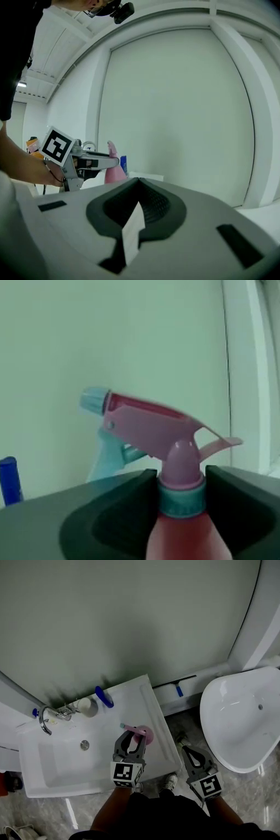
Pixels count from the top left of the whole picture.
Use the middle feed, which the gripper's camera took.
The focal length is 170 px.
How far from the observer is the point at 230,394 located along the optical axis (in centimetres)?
94.1

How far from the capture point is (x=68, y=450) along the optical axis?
481mm

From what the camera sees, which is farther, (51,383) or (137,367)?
(137,367)

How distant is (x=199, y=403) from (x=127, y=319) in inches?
19.38

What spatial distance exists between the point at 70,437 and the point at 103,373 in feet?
0.69

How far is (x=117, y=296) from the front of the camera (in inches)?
19.70

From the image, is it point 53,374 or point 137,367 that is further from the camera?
point 137,367

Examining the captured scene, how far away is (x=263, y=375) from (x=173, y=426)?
1079 mm

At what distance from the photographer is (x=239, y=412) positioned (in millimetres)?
921

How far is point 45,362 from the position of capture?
0.42 metres

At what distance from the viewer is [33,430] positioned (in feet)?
1.41

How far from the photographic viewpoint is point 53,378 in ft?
1.45

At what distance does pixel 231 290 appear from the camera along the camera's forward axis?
0.83 metres

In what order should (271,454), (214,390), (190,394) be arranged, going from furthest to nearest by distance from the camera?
1. (271,454)
2. (214,390)
3. (190,394)

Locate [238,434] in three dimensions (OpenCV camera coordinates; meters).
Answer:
(0.596, 0.112, 0.942)

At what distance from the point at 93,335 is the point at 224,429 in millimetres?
838

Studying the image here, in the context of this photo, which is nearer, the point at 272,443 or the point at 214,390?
the point at 214,390

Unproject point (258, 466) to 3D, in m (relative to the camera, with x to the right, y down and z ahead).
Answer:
(0.679, 0.314, 0.861)

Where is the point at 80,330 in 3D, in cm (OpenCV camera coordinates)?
(-18.8, -25.7, 46.0)

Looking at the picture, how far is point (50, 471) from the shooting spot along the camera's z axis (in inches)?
18.07

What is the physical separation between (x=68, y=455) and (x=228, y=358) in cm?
98.8

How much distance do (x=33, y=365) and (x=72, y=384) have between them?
4.48 inches

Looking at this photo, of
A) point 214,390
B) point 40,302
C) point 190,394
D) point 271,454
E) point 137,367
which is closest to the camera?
point 40,302
